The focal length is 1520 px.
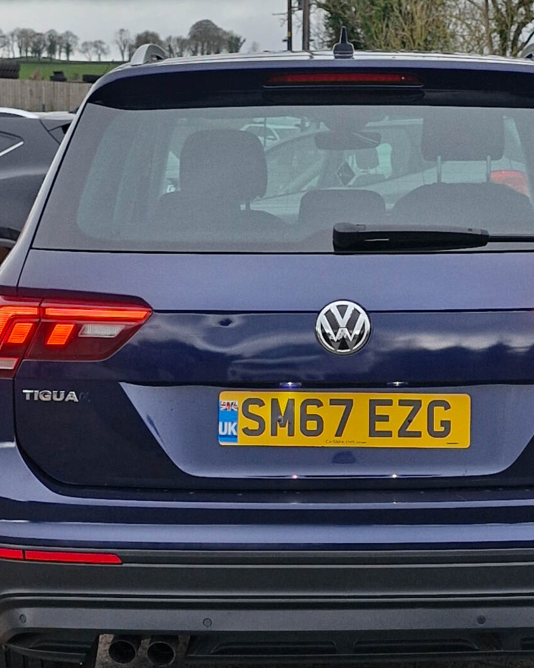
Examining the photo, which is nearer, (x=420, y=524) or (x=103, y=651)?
(x=420, y=524)

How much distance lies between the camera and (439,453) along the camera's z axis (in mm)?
3165

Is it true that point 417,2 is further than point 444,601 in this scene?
Yes

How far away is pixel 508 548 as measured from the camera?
3143 millimetres

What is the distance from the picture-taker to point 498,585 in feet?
10.4

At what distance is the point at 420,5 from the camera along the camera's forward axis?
130 feet

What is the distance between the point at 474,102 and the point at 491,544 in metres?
1.10

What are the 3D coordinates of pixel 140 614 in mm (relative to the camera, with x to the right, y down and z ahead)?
(-269, 596, 3231)

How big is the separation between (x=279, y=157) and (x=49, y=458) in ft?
3.31

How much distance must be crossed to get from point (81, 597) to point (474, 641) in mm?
849

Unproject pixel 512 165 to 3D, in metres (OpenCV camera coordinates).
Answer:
(0.58, -0.40, 3.55)

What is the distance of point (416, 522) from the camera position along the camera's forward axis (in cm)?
316

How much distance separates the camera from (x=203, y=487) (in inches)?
126

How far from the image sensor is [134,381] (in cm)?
320

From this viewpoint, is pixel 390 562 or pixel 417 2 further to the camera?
pixel 417 2

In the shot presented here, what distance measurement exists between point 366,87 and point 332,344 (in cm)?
76

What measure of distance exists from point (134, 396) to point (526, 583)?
0.92 meters

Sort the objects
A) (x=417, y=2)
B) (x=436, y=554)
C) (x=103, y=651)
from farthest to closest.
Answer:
1. (x=417, y=2)
2. (x=103, y=651)
3. (x=436, y=554)

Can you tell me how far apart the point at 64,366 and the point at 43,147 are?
904 cm

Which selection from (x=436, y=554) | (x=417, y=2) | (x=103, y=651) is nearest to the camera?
(x=436, y=554)

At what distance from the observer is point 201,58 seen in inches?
150

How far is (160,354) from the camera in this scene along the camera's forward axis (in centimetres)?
320

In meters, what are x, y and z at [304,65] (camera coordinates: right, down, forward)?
(0.09, -0.64, 3.65)
